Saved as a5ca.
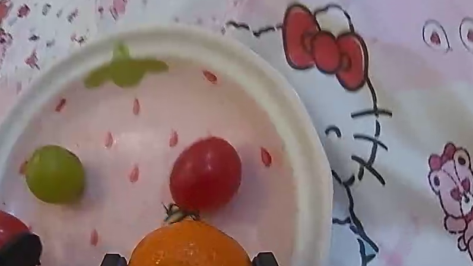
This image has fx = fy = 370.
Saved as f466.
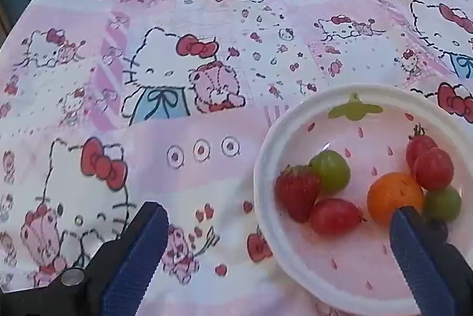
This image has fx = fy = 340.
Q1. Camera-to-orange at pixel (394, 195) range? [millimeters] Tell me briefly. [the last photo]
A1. Roughly 223 millimetres from the viewpoint.

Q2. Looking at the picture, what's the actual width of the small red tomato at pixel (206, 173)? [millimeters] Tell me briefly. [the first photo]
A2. Approximately 35 millimetres.

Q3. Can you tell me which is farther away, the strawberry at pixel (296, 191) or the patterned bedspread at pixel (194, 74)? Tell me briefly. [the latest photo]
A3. The patterned bedspread lies farther out.

